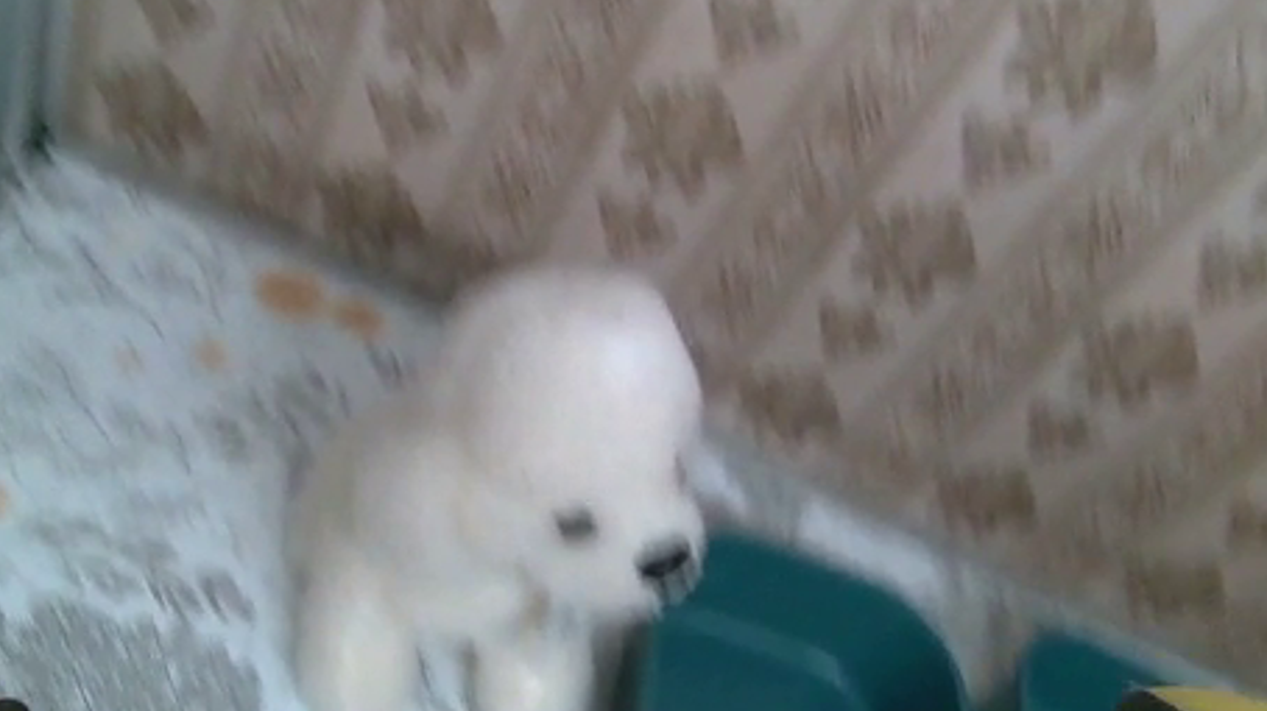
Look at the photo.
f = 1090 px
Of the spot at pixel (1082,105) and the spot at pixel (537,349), the spot at pixel (1082,105) is higher.
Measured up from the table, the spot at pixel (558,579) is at 0.14 meters.
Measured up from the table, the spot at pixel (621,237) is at 0.09 meters.
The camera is 0.44 meters above the table.
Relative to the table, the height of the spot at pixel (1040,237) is 0.20 meters.
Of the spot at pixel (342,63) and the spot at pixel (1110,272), the spot at pixel (342,63) is lower.
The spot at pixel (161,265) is 0.00 meters above the table.
